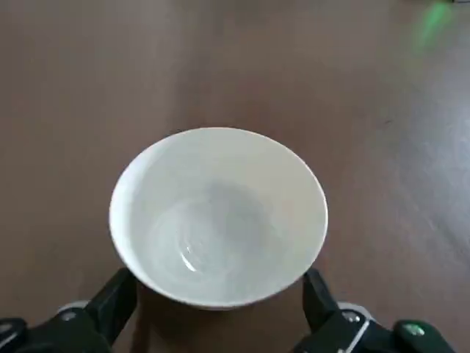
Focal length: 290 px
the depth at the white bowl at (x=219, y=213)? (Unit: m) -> 0.18
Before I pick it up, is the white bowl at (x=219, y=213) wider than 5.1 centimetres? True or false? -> True
